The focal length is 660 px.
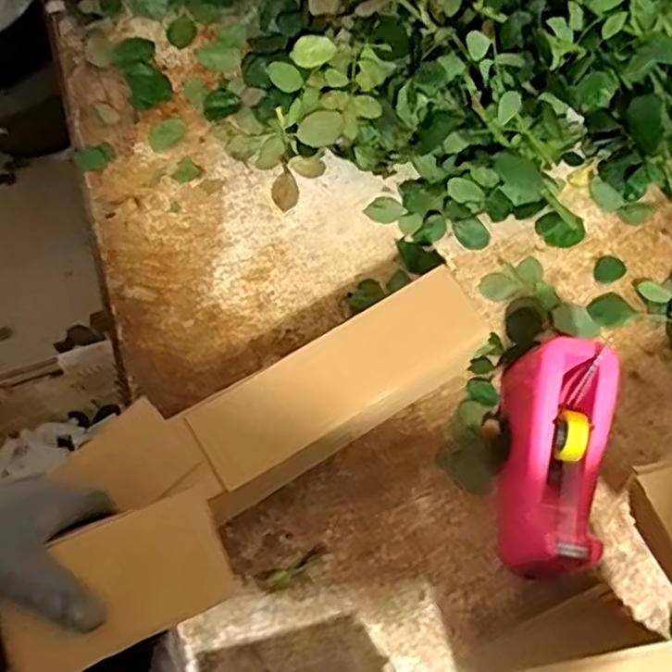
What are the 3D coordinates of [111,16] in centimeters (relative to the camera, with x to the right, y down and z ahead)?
(-26.4, -37.7, 78.2)

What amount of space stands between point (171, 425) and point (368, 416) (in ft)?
0.57

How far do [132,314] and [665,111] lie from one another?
59.1 centimetres

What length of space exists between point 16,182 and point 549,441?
1.39 meters

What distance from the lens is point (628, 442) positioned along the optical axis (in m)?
0.66

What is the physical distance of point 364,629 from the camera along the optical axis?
1.967 ft

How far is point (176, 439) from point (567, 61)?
574mm

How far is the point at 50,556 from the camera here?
0.43 m

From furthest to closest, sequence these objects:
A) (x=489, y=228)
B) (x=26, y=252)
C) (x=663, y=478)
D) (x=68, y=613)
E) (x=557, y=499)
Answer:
(x=26, y=252)
(x=489, y=228)
(x=557, y=499)
(x=663, y=478)
(x=68, y=613)

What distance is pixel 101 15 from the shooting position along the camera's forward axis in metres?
0.78

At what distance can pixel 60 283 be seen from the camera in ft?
5.19

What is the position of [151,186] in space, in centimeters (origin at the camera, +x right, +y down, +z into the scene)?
(-20.0, -16.2, 72.0)

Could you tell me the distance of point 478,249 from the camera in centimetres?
71.5

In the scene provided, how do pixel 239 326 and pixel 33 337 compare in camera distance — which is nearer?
pixel 239 326

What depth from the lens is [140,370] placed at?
65.9 centimetres

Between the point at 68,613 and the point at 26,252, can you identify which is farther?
the point at 26,252

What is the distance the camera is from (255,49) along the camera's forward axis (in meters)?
0.79

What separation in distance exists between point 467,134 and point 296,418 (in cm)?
35.6

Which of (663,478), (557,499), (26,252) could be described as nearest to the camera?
(663,478)

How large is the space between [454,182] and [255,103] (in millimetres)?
241

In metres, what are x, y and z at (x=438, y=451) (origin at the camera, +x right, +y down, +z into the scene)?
(0.100, 0.113, 0.651)

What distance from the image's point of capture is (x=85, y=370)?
118.6 centimetres

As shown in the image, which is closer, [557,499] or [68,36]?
[557,499]
